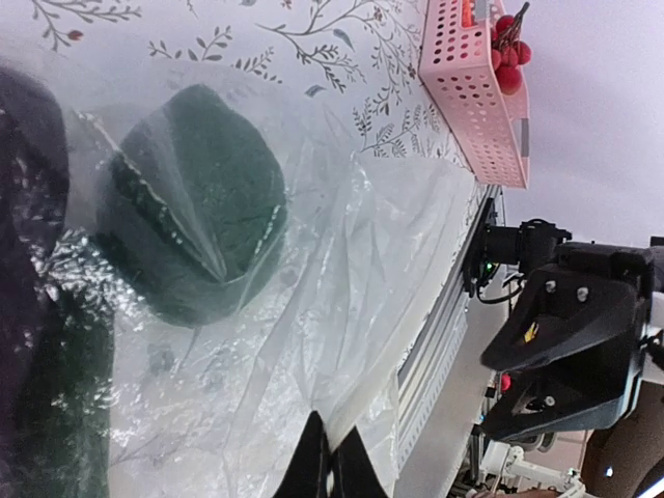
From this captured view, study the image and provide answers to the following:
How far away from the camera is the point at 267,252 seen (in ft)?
0.624

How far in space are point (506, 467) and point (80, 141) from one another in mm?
1211

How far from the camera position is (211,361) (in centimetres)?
16.8

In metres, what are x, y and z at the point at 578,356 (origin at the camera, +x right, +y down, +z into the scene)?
(0.140, 0.063, 0.157)

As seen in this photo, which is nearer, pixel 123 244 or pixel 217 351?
pixel 123 244

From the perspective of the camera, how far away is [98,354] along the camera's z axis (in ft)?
0.391

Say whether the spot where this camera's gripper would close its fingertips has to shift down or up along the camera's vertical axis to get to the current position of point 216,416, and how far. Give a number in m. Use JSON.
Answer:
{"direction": "down", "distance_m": 0.042}

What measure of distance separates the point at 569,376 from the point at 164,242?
8.59 inches

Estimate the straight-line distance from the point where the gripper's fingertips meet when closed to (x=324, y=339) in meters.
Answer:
0.128

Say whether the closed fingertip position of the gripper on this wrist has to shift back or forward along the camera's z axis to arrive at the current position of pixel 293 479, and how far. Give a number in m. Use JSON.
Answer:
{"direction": "back", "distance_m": 0.033}

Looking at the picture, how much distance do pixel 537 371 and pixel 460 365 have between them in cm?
40.4

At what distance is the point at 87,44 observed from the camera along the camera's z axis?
0.105 metres

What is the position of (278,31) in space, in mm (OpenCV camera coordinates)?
(-30, -129, 187)

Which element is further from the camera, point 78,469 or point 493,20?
point 493,20

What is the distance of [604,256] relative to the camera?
14.6 cm

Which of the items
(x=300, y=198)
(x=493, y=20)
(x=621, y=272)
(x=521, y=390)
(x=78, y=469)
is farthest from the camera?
(x=493, y=20)

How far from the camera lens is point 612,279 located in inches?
5.61

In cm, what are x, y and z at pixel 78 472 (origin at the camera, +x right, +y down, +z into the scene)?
(-10.9, 9.9, 10.4)

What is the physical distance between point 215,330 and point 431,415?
40.1 centimetres

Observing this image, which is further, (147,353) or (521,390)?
(521,390)

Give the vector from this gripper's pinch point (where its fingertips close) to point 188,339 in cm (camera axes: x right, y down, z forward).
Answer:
(-6.8, -0.6, 6.3)

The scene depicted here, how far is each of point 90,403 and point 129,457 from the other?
38 millimetres

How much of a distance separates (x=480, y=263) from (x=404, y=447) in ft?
1.020

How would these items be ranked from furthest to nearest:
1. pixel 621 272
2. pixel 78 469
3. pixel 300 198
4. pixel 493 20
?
1. pixel 493 20
2. pixel 300 198
3. pixel 621 272
4. pixel 78 469

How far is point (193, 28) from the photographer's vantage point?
0.469 feet

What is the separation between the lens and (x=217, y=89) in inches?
6.27

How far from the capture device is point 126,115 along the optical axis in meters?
0.124
